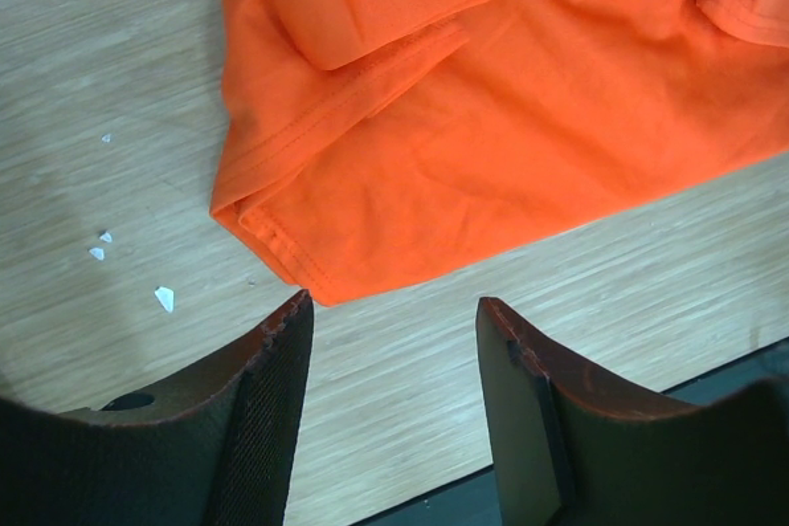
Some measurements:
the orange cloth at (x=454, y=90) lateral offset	Right by 1.1 inches
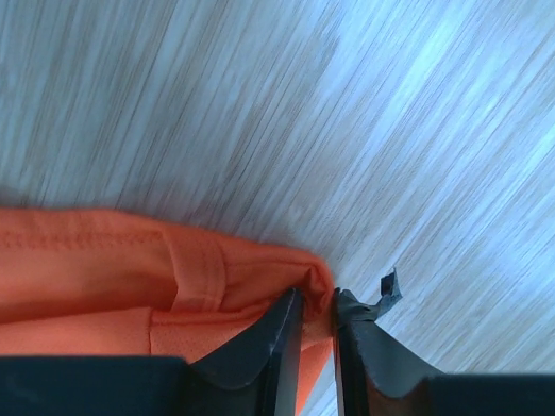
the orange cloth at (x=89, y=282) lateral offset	Left by 2.8 inches
